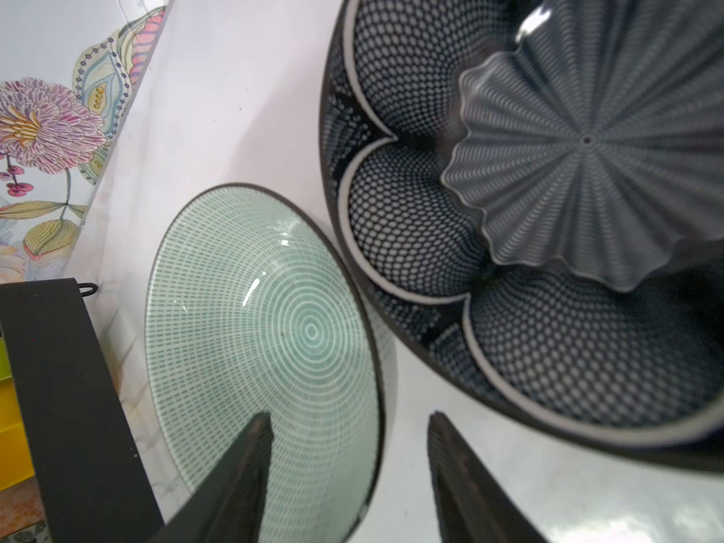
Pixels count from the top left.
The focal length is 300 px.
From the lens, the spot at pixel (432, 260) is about 8.2 centimeters away.
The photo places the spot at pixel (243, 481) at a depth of 7.4 centimeters.
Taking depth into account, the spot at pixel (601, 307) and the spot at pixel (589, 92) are 5.5 centimeters apart.
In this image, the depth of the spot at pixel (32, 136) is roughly 25.5 centimeters.
